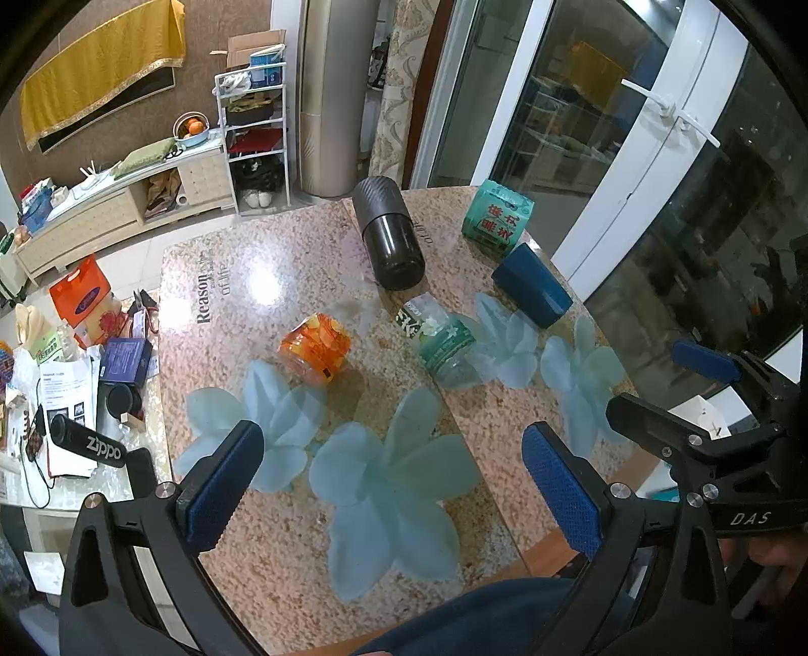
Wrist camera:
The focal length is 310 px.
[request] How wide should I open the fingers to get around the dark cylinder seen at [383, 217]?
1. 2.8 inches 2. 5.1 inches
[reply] 1.
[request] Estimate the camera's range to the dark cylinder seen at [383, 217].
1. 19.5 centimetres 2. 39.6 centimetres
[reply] 2.
